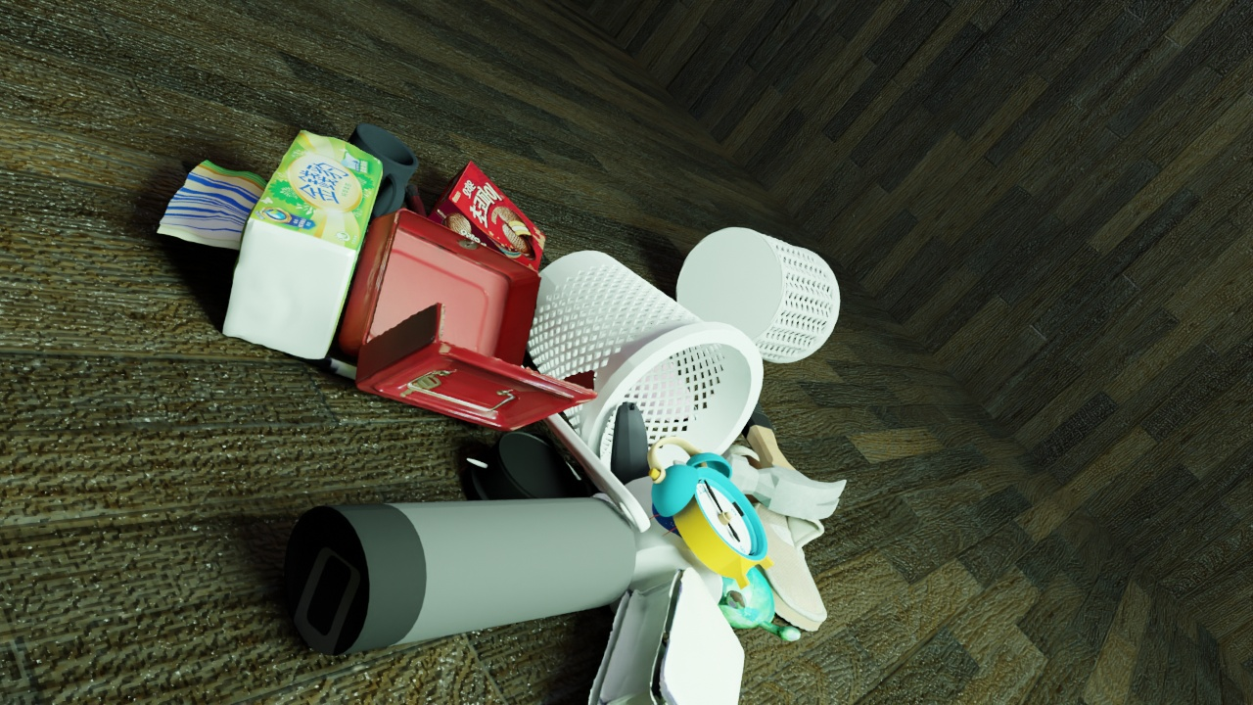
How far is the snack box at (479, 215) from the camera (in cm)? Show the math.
Opposite edges: (443, 191), (545, 243)
True size across the view ≈ 13.5 cm
Apparent size = √((545 - 443)² + (243 - 191)²) = 114 px
Focal length ≈ 900 px
Distance from the camera = focal length · true size / apparent size = 900 · 13.5 / 114 = 106.6 cm
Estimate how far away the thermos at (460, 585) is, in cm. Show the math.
Opposite edges: (285, 580), (635, 565)
True size across the view ≈ 22.9 cm
Apparent size = √((635 - 285)² + (580 - 565)²) = 350 px
Distance from the camera = focal length · true size / apparent size = 900 · 22.9 / 350 = 58.9 cm
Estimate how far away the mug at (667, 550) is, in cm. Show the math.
Opposite edges: (644, 477), (644, 589)
True size across the view ≈ 9.1 cm
Apparent size = 589 - 477 = 112 px
Distance from the camera = focal length · true size / apparent size = 900 · 9.1 / 112 = 73.1 cm
